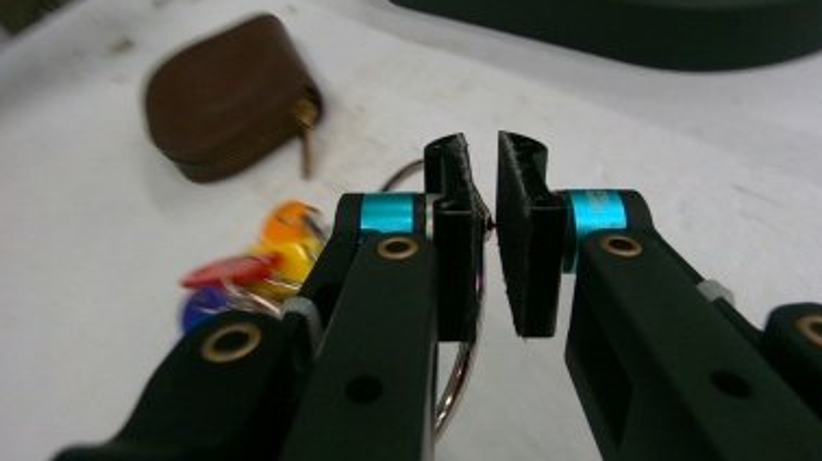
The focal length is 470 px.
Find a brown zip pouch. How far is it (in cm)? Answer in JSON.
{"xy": [233, 98], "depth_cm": 23.1}
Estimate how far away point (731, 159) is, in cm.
16.6
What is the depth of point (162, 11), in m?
0.405
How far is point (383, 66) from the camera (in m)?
0.260
